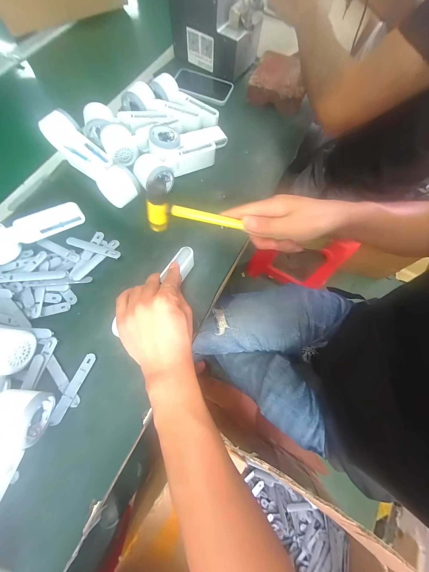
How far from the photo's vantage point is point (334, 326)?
42.6 cm

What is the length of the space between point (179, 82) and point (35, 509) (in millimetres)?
813

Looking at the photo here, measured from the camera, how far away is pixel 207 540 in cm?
16.0

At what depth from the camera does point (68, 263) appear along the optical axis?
0.35m

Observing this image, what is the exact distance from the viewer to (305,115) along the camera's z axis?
0.49 metres

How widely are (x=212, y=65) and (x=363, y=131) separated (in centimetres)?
40.7

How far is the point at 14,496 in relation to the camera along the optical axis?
0.25m

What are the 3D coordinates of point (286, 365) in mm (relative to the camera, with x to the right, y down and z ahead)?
(148, 163, 421)

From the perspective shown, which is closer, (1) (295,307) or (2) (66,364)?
(2) (66,364)

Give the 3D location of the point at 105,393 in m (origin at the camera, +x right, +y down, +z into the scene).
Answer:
(-0.158, 0.156, 0.299)

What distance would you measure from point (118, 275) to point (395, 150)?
1.970 ft

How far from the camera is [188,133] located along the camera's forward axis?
423 millimetres

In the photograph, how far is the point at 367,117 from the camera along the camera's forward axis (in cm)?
36.6

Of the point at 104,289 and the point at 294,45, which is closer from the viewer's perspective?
the point at 104,289

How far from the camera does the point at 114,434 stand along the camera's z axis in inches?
11.19

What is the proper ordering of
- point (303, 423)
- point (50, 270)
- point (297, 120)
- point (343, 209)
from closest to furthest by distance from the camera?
point (343, 209) → point (50, 270) → point (303, 423) → point (297, 120)

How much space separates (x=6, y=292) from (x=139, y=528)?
510 mm

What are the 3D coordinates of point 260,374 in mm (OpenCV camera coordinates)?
(96, 183, 425)

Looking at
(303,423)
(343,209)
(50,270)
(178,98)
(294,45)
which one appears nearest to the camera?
(343,209)

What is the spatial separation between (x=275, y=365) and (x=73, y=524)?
36.6 centimetres

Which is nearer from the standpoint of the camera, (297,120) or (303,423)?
(303,423)

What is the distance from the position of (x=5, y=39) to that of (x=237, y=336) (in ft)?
3.56

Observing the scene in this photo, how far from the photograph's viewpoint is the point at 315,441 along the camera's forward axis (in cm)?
39.3
